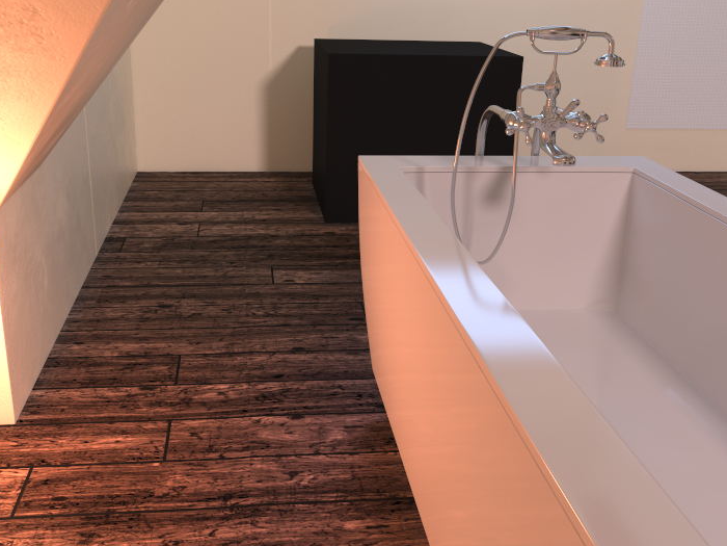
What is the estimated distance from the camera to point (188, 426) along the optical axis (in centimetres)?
238

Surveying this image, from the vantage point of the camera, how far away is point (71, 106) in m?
2.03

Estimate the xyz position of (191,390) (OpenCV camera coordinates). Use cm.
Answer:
(-48, 33, 257)

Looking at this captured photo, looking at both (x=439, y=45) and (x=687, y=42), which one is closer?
(x=439, y=45)

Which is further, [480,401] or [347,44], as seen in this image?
[347,44]

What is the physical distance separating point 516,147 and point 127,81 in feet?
10.3

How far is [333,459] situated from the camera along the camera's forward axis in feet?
7.36

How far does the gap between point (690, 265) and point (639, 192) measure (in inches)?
13.3

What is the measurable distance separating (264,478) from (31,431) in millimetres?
639

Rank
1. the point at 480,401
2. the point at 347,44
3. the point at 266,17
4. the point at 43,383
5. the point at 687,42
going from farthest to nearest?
the point at 687,42 > the point at 266,17 > the point at 347,44 > the point at 43,383 > the point at 480,401

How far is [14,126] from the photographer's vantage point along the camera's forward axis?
167cm

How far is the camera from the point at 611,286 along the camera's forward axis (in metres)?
2.43

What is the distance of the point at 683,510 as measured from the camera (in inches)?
60.8

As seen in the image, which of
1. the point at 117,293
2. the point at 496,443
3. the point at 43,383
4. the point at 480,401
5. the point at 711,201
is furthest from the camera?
the point at 117,293

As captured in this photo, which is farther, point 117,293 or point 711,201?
point 117,293

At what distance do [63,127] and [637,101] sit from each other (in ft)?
12.7

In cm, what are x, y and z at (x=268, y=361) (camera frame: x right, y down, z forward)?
(-29, 27, 277)

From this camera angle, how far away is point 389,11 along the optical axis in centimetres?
503

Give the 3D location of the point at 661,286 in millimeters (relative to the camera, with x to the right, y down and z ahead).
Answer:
(723, 33, 2230)

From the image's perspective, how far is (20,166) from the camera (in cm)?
192

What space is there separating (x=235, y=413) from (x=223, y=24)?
305 centimetres

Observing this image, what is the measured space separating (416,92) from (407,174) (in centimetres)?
183

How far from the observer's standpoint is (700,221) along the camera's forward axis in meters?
2.05
